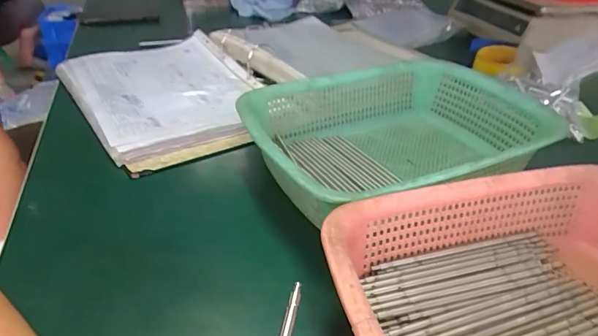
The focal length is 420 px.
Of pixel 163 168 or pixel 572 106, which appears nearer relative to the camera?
pixel 163 168

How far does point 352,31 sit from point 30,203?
729mm

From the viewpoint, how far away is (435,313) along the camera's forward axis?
299mm

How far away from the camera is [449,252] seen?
342mm

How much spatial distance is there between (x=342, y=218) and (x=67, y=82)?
458 mm

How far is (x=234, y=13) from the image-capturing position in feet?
3.021

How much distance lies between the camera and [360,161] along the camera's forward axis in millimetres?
479

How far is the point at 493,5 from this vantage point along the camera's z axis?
92.5cm

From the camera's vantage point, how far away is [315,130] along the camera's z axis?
0.515m

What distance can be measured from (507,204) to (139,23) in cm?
74.3

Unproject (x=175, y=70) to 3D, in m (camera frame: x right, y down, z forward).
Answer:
(-0.184, -0.146, 0.623)

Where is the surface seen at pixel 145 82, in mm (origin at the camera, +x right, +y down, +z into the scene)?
(-208, -116, 566)

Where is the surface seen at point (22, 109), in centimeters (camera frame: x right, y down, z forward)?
(-89.2, -18.7, 134.3)

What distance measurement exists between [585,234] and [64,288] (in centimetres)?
44.1

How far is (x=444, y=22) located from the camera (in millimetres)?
857

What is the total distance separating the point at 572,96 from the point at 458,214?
380 millimetres

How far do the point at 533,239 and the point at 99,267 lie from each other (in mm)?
369

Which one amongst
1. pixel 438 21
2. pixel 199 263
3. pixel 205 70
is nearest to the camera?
pixel 199 263

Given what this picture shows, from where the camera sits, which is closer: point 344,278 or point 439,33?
point 344,278

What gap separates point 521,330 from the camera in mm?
291

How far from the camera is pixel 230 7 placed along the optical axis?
940 millimetres

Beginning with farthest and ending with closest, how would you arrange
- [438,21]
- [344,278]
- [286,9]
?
[286,9], [438,21], [344,278]

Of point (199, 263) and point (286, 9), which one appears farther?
point (286, 9)
